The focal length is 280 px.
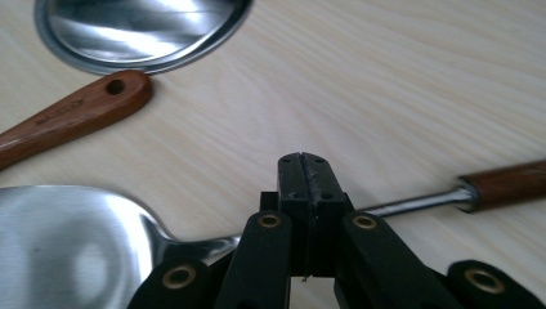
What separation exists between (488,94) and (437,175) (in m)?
0.061

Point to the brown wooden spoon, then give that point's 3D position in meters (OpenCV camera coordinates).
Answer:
(71, 116), at (-0.102, -0.019, 0.140)

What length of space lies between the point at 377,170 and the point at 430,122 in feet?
0.136

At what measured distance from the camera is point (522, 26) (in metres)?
0.172

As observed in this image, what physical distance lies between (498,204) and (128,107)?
187 millimetres

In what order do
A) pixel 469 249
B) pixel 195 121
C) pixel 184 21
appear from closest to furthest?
pixel 469 249 → pixel 195 121 → pixel 184 21

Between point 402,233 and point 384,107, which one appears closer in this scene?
point 402,233

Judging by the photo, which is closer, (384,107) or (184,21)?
(384,107)

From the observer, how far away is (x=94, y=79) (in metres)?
0.165

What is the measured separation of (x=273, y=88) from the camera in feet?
0.526

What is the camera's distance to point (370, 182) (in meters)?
0.138

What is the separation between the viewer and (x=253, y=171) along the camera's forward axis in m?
0.141

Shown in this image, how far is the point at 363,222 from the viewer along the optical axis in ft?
0.232

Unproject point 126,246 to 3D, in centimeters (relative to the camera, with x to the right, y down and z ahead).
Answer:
(-6.7, 4.2, 12.8)

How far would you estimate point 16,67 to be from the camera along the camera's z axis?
0.170m

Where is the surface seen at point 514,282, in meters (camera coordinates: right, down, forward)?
(0.046, 0.024, 0.052)

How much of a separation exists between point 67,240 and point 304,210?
121 millimetres

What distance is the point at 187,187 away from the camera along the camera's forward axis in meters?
0.139
